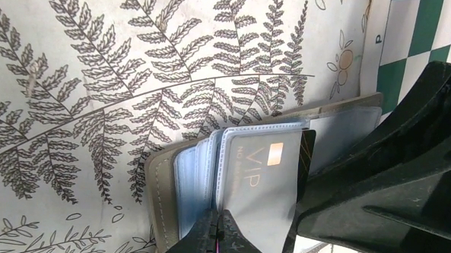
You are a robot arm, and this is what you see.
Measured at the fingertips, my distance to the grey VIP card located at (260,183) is 3 centimetres.
